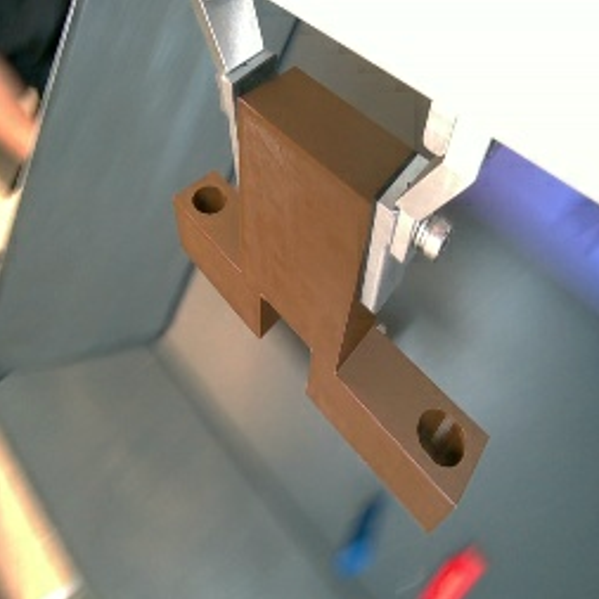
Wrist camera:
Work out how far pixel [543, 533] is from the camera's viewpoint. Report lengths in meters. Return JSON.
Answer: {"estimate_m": 0.361}
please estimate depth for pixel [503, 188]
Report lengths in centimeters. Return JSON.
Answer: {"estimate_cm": 32.0}
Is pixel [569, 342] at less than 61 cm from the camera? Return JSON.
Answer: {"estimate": true}
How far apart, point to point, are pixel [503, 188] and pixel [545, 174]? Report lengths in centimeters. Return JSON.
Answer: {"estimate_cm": 3.2}
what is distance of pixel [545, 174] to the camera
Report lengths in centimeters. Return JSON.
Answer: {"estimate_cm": 30.8}
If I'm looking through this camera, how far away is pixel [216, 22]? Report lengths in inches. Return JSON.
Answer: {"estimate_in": 4.9}
